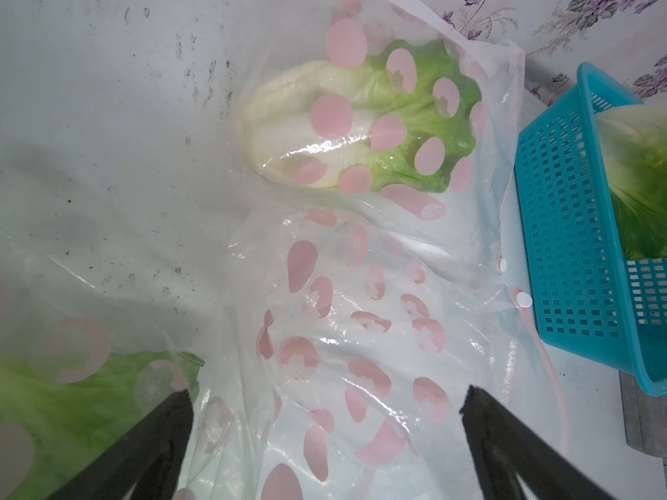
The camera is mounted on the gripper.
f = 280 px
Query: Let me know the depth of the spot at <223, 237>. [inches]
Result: 8.4 in.
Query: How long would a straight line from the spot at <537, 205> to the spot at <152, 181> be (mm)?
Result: 435 mm.
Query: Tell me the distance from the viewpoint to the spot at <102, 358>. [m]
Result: 0.123 m.
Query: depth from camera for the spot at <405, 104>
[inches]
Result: 7.3 in.
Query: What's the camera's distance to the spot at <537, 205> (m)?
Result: 0.373 m.
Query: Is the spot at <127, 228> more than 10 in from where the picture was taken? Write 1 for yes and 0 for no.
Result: 0
